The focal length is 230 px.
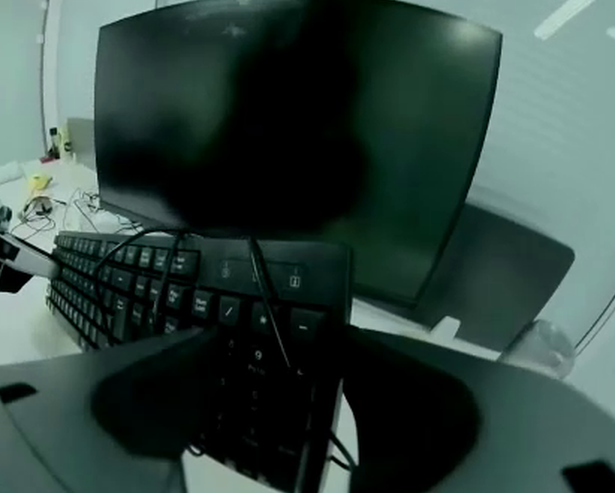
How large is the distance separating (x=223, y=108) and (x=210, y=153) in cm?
6.3

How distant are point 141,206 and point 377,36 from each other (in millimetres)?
431

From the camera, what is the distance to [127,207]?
34.0 cm

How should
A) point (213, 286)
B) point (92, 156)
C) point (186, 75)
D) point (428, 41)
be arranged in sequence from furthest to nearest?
point (92, 156) → point (186, 75) → point (428, 41) → point (213, 286)

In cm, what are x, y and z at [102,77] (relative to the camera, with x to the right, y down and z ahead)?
(-35.3, -28.8, 23.1)

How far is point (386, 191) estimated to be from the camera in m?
0.252

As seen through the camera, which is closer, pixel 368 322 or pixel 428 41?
pixel 428 41

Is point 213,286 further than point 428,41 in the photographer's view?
No

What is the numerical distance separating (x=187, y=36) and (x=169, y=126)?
12.9 cm

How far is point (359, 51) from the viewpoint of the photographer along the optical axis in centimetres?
18.7

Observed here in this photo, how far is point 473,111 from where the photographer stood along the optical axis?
0.636 ft

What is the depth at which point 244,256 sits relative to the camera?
3.99 inches

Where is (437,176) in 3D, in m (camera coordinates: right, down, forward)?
(0.149, -0.075, 0.234)

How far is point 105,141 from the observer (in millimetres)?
288

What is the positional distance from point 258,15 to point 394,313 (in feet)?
1.693

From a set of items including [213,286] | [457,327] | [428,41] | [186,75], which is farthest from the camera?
[457,327]

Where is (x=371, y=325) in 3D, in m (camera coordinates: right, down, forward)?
(0.117, 0.144, 0.405)

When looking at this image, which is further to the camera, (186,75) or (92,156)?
(92,156)

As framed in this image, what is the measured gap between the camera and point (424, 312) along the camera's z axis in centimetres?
39.9

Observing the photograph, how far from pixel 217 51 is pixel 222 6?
2.44 inches

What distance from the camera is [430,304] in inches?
15.24

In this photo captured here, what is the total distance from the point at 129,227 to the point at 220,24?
513 mm

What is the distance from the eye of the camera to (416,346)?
0.072 m
